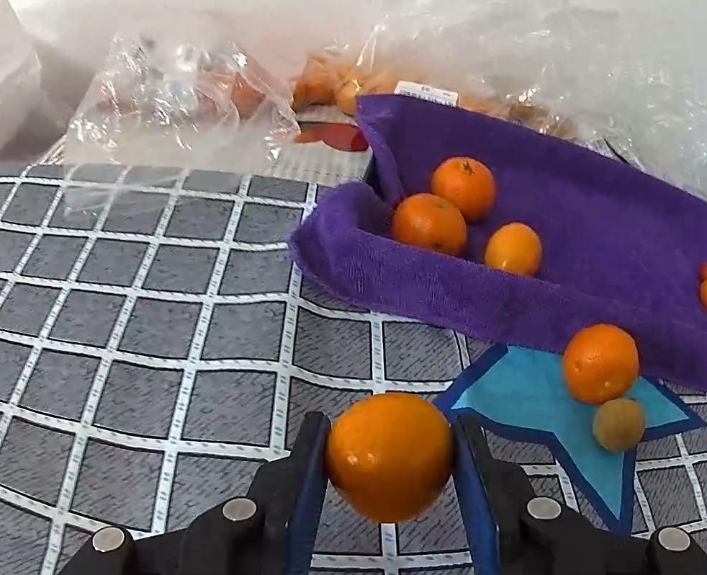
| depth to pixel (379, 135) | 28 cm |
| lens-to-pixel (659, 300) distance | 25 cm |
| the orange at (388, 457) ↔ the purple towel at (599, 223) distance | 30 cm |
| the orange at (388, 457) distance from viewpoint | 9 cm |
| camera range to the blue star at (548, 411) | 19 cm |
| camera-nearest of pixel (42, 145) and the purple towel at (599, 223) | the purple towel at (599, 223) |
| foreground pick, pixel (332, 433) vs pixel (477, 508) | pixel (477, 508) |
